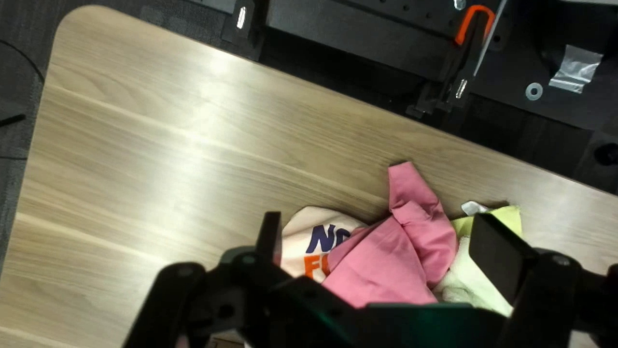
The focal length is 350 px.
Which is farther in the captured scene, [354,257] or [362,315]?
[354,257]

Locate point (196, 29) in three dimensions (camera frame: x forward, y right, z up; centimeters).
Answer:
(112.7, -36.4, 46.5)

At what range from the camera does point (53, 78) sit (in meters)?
0.42

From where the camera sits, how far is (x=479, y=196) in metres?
0.47

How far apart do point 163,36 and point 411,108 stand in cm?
31.7

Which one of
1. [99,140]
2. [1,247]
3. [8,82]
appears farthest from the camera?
[1,247]

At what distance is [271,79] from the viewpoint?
43.3 cm

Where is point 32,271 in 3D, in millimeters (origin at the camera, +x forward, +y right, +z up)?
(465, -366, -126)

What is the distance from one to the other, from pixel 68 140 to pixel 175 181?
13.7 centimetres

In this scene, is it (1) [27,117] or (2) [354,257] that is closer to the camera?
(2) [354,257]

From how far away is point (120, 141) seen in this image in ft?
1.44

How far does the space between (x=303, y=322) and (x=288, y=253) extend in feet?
1.14

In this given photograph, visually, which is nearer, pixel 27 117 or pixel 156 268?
pixel 156 268

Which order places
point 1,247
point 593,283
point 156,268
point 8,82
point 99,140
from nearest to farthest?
point 593,283 → point 99,140 → point 156,268 → point 8,82 → point 1,247

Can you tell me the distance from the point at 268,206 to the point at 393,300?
190 mm

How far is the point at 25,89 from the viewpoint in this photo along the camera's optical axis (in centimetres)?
113.9

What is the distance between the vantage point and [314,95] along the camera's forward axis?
1.438ft

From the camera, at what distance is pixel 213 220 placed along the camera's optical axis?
0.46 metres

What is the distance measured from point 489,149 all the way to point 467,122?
0.80 m

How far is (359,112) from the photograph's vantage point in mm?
444

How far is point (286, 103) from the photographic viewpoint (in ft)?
1.44

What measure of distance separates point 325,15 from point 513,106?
0.764 feet

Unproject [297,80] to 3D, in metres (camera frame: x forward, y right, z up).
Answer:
(0.434, -0.016, 0.117)
